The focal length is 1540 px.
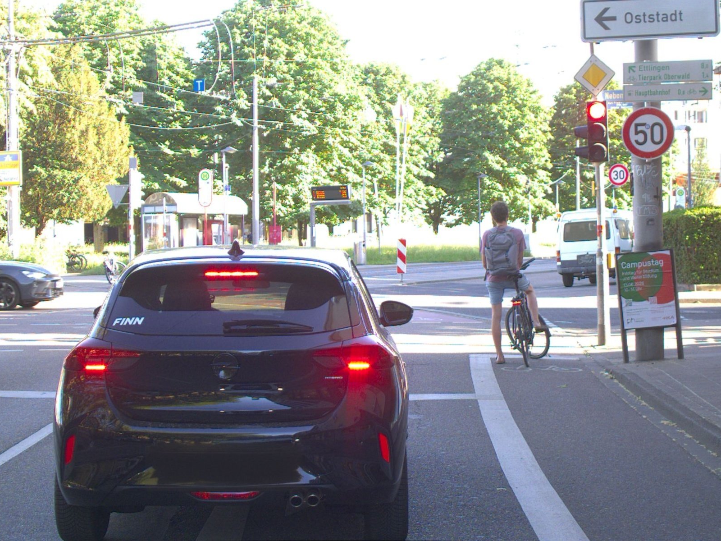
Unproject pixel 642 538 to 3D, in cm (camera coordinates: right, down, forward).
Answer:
(144, 136, 791)

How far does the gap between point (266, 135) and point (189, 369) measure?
67674 mm

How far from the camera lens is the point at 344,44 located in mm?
76251

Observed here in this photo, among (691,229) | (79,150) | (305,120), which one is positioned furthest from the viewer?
(305,120)

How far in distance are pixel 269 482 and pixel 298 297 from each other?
3.03 feet

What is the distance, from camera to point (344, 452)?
22.9 ft

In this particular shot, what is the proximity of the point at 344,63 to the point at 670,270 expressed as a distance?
4051 centimetres

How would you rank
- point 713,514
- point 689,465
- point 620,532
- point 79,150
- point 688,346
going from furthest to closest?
point 79,150, point 688,346, point 689,465, point 713,514, point 620,532

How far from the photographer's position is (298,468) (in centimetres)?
684

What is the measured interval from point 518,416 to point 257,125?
204 ft

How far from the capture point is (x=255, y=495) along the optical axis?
6864 mm

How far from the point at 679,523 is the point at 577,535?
74cm

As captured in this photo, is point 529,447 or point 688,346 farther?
point 688,346

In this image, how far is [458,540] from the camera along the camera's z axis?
25.6ft

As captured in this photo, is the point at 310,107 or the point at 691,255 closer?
the point at 691,255

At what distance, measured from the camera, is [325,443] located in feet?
22.7

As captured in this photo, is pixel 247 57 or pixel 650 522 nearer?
pixel 650 522

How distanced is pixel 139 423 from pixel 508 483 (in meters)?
3.14

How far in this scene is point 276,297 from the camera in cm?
733

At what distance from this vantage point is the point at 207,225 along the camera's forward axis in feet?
207

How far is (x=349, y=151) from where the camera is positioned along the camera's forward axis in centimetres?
7705

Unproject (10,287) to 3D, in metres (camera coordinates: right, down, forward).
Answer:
(-6.97, 0.35, 30.62)

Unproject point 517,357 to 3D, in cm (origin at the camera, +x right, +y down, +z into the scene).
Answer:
(182, 101, 1801)
